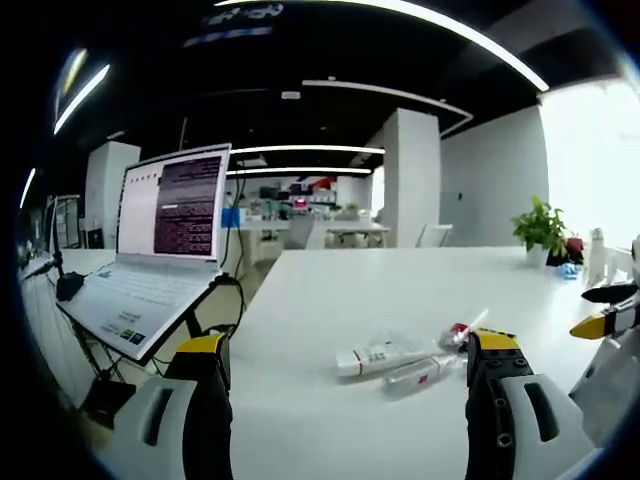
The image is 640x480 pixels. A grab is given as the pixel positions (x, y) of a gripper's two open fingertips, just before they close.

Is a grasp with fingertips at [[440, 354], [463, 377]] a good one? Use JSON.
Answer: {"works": false, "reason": "off_balance"}

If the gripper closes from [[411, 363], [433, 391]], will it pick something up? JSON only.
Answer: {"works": true}

